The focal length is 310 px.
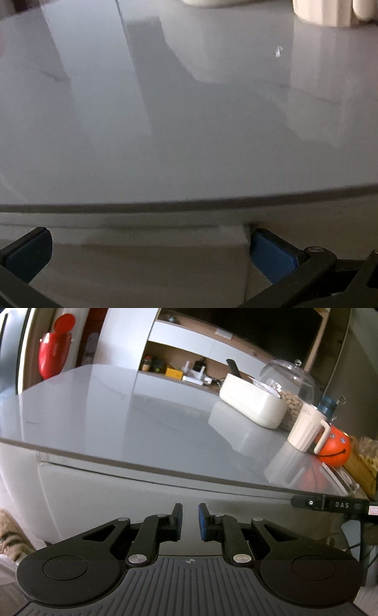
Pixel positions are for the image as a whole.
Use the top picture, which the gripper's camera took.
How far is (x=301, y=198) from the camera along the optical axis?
114 millimetres

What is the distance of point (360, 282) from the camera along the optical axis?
0.214 ft

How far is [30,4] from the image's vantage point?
1676 mm

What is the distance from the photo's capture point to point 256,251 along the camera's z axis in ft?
0.356

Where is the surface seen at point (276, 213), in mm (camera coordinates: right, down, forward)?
(35, 23, 115)

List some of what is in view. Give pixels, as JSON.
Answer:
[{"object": "counter", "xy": [187, 106]}]

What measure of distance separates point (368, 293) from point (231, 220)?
0.206ft

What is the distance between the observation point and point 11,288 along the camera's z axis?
2.32 inches

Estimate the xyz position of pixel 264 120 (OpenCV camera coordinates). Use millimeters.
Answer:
(39, -17, 151)

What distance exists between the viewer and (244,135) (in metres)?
0.143

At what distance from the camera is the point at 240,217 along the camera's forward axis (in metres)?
0.114

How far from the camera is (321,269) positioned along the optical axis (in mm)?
75
